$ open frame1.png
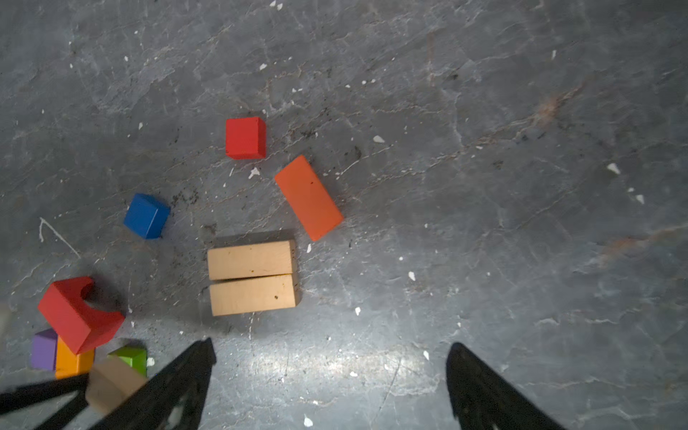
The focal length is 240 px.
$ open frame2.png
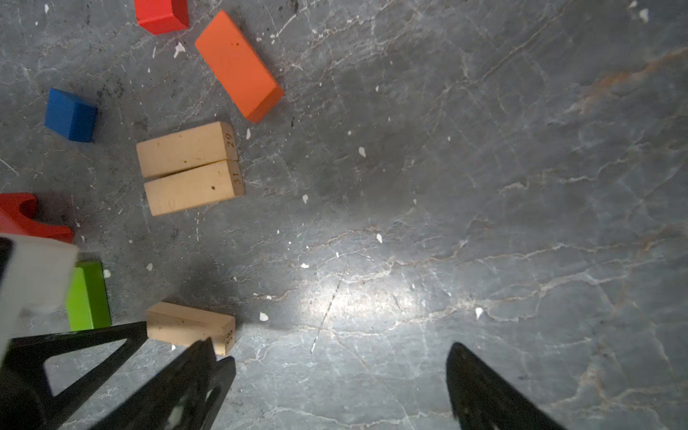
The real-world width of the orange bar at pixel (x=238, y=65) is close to 3.0 cm.
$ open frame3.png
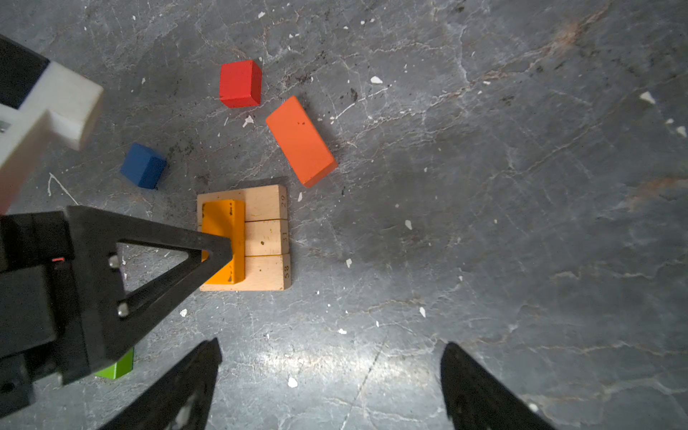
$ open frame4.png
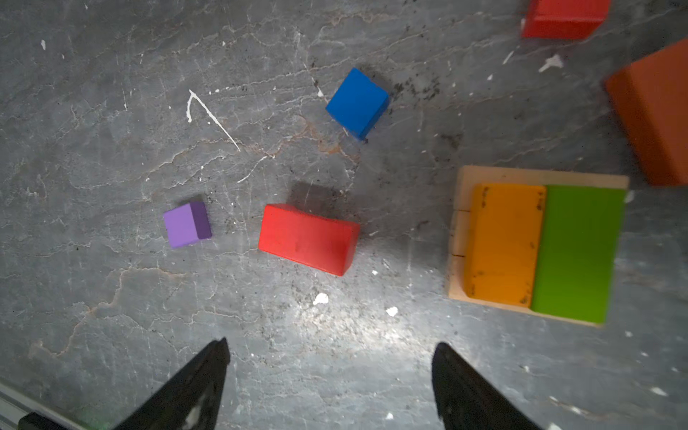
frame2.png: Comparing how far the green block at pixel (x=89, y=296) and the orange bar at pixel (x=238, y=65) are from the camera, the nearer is the orange bar.
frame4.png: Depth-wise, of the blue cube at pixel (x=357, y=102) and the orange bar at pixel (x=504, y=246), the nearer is the orange bar.
